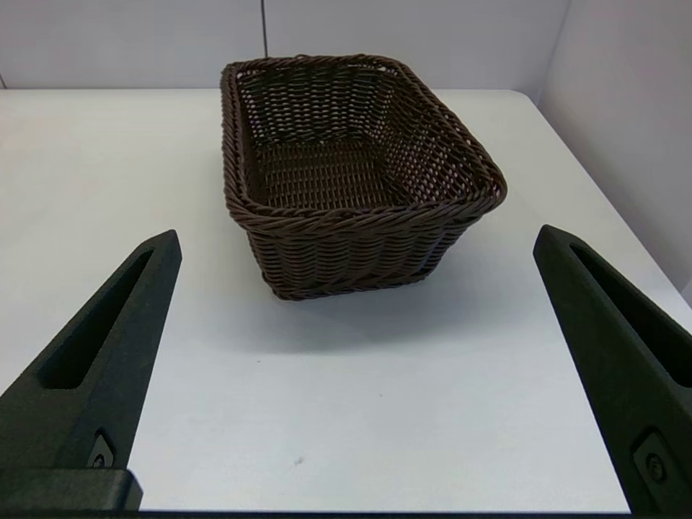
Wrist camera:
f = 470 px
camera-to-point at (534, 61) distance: 26.0 inches
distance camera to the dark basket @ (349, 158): 20.3 inches
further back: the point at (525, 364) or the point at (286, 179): The point at (286, 179)
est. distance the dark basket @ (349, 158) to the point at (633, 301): 17.3 inches
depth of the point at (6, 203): 17.8 inches
